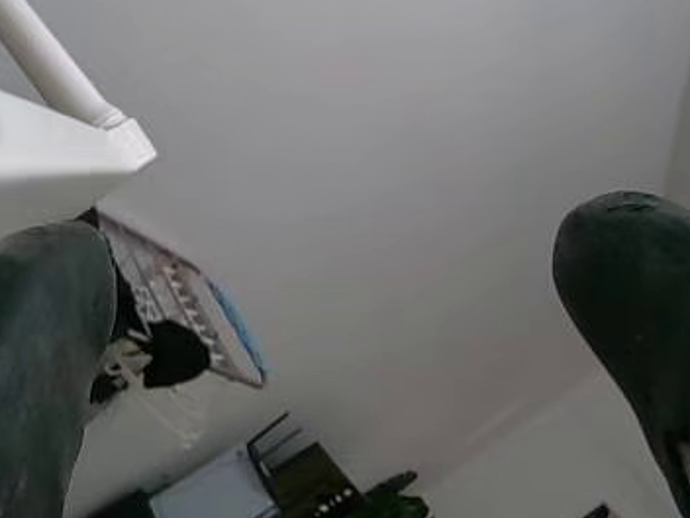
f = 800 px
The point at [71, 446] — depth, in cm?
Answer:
The depth is 8.1 cm.
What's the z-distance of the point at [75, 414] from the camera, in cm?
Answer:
8.2 cm.
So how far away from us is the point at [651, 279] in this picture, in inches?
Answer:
Its depth is about 3.3 in.
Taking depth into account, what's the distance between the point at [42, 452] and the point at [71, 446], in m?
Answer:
It comes to 0.009 m.
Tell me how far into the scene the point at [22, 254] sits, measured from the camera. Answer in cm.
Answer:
I'd say 8.1 cm.
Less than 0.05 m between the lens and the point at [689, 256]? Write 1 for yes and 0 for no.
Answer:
0
